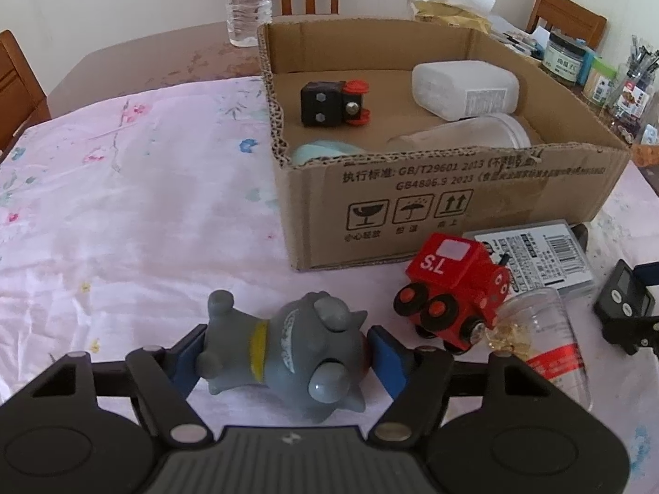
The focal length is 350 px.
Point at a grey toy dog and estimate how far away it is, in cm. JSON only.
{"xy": [309, 353], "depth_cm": 12.0}
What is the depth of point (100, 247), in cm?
20.7
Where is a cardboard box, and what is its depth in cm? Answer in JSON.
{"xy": [358, 208], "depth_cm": 15.7}
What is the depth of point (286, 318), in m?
0.130
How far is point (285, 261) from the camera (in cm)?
19.9
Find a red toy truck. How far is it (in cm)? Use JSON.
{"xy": [456, 290], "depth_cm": 14.0}
